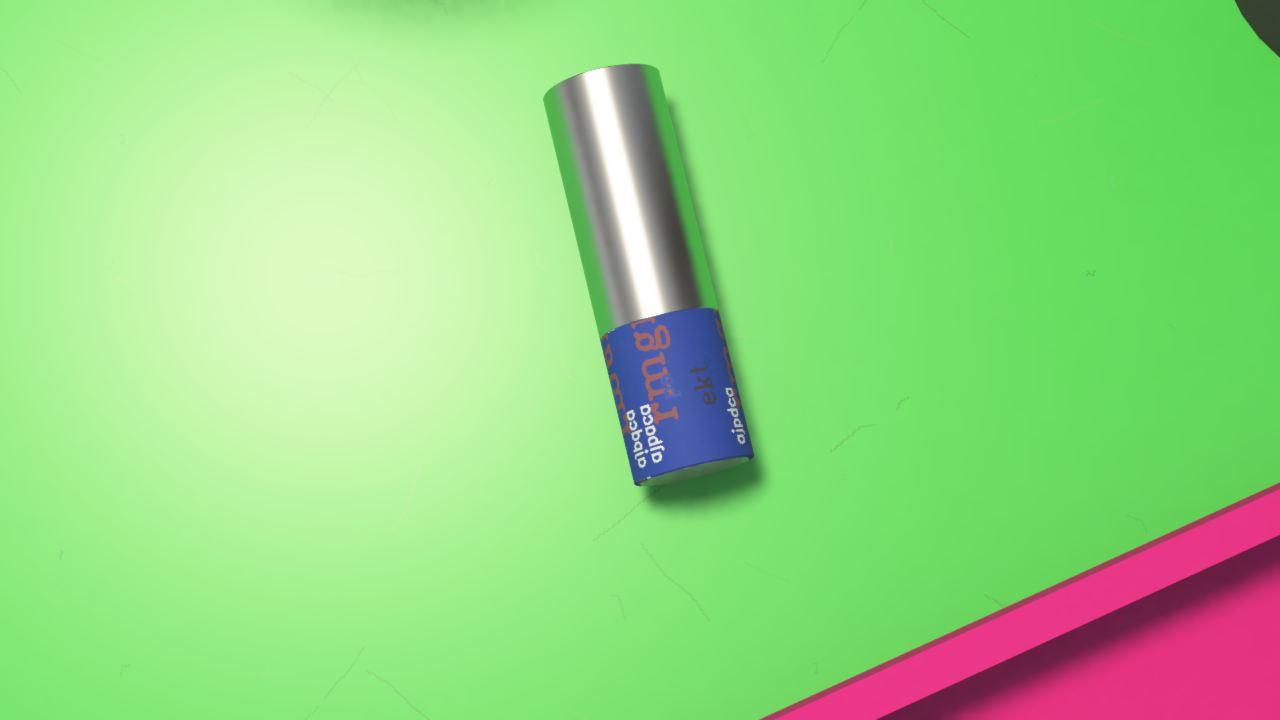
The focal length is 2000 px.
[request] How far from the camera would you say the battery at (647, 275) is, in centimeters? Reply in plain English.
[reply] About 33.5 centimetres.
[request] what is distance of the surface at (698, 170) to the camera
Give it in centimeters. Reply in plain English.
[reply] Somewhere near 35.9 centimetres.
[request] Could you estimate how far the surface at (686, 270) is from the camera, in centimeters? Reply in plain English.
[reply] Roughly 33.7 centimetres.
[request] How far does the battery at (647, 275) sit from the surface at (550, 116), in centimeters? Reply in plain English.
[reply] roughly 3.5 centimetres
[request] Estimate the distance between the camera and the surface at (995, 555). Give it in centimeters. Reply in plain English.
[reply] Approximately 34.8 centimetres.
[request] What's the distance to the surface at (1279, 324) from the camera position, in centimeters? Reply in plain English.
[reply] Somewhere near 35.5 centimetres.
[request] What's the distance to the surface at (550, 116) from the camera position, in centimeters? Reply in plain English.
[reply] The depth is 34.6 centimetres.
